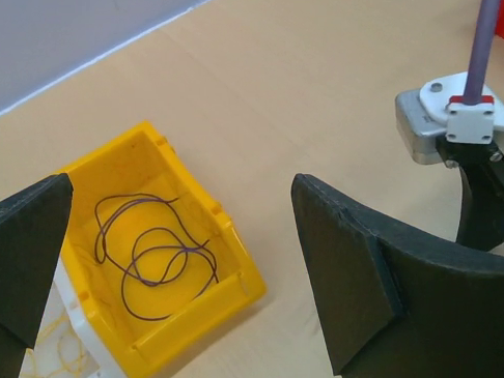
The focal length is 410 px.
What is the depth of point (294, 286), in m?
0.335
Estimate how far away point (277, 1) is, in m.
0.590
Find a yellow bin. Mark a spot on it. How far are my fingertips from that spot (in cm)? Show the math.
Where the fingertips would meet: at (180, 181), depth ≈ 14.9 cm
Yellow bin: at (171, 322), depth ≈ 29.3 cm
Forward = object depth − fingertip depth = 29.3 − 14.9 = 14.4 cm
Right of the fingertips ≈ -1.2 cm
Down from the fingertips ≈ 11.8 cm
Distance = √(forward² + right² + down²) = √(14.4² + (-1.2)² + 11.8²) = 18.7 cm
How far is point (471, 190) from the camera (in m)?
0.268
